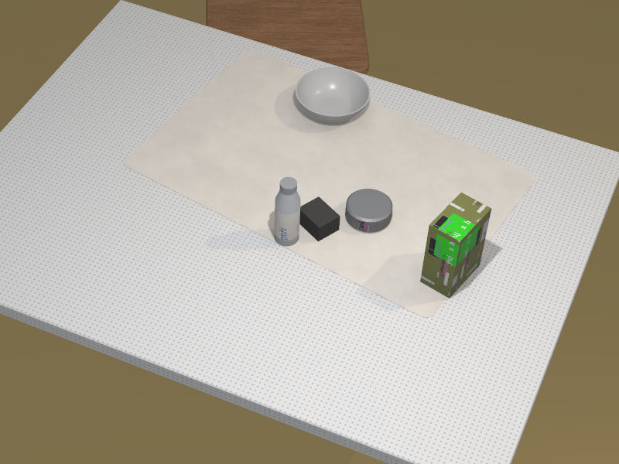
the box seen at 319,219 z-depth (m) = 2.24
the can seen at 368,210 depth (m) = 2.26
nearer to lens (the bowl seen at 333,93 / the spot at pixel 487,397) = spot at pixel 487,397
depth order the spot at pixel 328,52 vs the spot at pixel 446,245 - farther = spot at pixel 328,52
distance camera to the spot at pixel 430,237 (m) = 2.11
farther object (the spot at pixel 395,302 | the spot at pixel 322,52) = spot at pixel 322,52
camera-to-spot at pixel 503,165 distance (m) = 2.41
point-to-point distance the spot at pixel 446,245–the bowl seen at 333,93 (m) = 0.55
